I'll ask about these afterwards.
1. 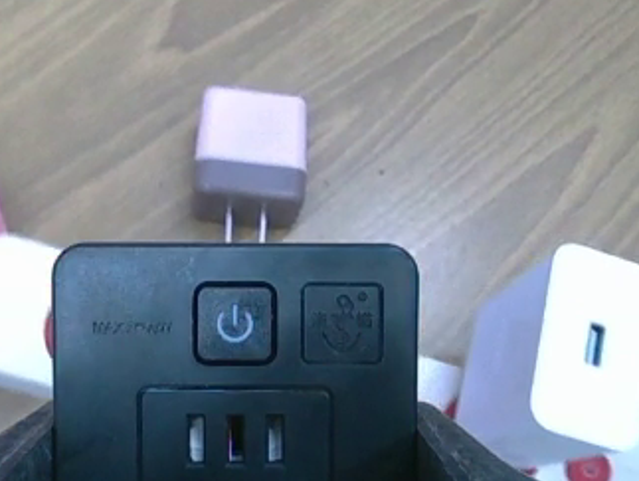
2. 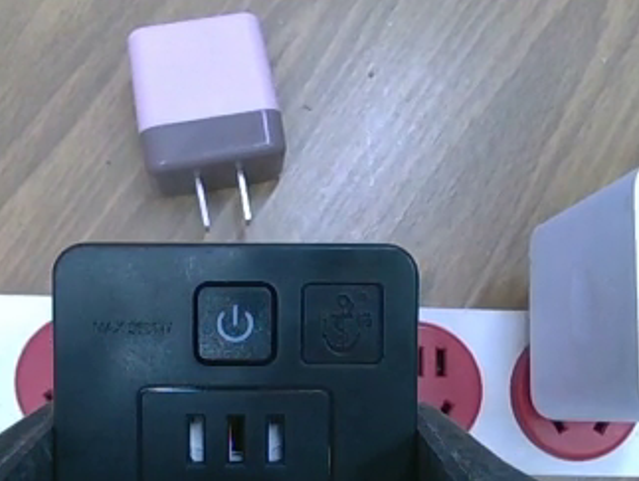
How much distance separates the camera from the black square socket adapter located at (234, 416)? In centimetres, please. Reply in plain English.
12 cm.
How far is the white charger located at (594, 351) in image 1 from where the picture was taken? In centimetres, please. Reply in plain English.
That's 21 cm.
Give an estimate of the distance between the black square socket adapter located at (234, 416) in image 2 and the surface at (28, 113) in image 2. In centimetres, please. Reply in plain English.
Around 16 cm.
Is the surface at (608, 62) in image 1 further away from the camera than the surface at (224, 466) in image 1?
yep
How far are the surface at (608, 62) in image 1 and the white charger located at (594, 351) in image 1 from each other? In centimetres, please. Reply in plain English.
Estimated: 20 cm.
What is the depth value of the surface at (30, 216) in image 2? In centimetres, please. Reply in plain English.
It's roughly 24 cm from the lens.
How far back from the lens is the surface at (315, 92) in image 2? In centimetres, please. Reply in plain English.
26 cm or so.
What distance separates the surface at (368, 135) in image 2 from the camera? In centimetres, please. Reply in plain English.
I'd estimate 25 cm.
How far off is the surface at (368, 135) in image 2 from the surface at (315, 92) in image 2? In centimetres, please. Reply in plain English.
Just about 2 cm.
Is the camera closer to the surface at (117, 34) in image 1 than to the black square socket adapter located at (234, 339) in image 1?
nope
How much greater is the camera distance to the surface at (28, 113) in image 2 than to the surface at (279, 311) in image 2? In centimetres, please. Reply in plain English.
12 cm behind.
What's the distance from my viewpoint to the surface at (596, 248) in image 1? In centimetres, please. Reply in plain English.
Estimated at 33 cm.
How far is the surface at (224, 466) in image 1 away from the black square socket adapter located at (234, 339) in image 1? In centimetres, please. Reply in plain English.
They're about 2 cm apart.
